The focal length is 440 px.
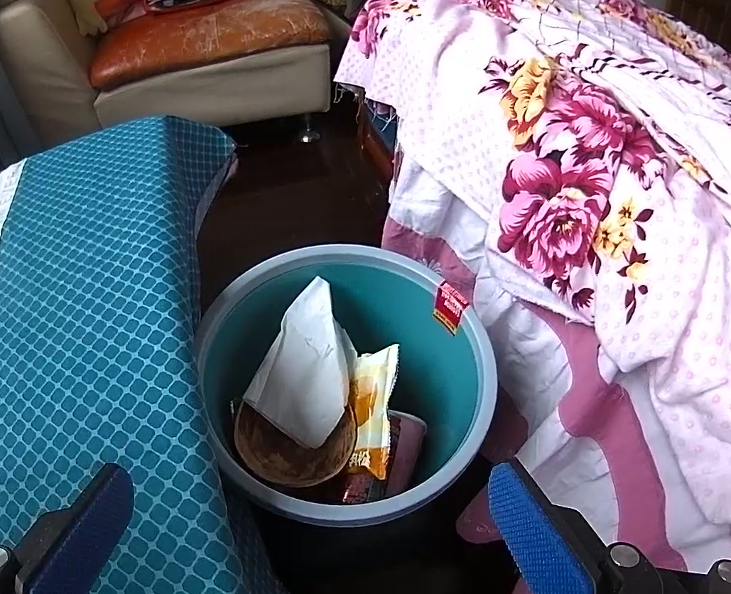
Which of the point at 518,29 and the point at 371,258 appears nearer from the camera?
the point at 371,258

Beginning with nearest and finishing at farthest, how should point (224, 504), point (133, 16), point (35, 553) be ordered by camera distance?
1. point (35, 553)
2. point (224, 504)
3. point (133, 16)

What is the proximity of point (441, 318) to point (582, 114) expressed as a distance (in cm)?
22.9

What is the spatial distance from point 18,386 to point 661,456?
0.469 metres

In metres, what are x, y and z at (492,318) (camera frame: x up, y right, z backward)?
(-0.020, 0.129, -0.429)

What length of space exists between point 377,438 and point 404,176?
13.18 inches

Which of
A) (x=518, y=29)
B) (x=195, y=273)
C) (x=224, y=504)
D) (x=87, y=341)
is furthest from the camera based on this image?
(x=518, y=29)

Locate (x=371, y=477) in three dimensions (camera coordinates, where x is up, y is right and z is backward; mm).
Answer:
(-139, 7, -319)

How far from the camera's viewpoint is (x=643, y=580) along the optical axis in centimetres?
5.6

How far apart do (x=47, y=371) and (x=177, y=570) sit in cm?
16.4

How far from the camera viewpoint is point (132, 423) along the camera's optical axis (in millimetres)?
219

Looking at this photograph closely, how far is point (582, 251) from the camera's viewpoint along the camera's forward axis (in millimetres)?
312

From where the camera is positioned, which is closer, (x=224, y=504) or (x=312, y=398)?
(x=224, y=504)

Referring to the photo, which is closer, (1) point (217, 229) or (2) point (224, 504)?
(2) point (224, 504)

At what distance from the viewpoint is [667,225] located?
0.867 feet

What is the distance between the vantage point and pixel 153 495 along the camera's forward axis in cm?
19.3

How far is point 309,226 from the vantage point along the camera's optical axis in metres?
1.097

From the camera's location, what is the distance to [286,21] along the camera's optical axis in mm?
965

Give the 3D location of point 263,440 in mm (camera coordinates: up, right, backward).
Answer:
(-120, -85, -346)

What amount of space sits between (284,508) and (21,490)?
0.169m

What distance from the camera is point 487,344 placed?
33.1 centimetres

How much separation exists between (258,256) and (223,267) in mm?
88

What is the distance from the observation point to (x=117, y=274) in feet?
0.950
